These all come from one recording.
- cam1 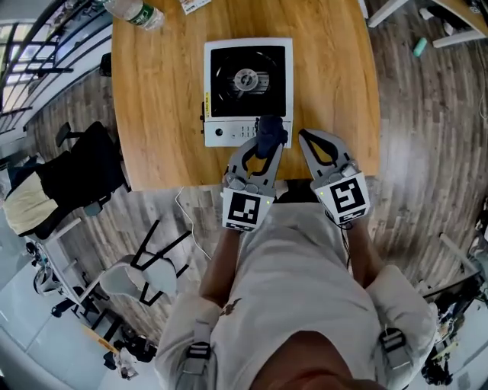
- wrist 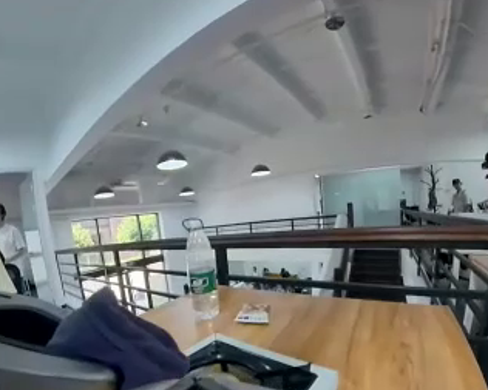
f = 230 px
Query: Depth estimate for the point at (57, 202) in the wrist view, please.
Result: Its depth is about 478 cm.
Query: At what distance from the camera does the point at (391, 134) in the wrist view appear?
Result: Looks like 542 cm.
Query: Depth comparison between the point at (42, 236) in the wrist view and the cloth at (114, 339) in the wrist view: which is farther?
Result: It would be the point at (42, 236) in the wrist view.
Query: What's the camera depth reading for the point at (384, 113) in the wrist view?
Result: Its depth is about 543 cm.
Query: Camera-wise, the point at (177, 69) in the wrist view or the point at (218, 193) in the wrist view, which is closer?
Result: The point at (177, 69) in the wrist view is nearer the lens.
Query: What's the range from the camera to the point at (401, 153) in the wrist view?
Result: Looks like 534 cm.
